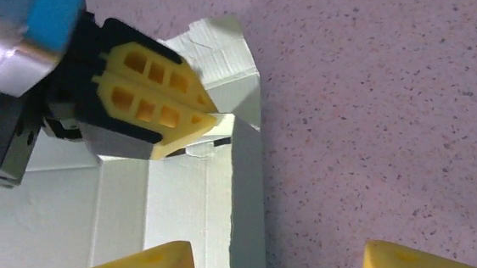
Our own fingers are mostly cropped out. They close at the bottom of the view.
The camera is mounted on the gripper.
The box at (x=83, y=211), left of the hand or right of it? Pretty sure it's left.
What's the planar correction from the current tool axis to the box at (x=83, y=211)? The gripper should go 14 cm to the left and 9 cm down.
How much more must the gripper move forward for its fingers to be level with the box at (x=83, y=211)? About 13 cm.
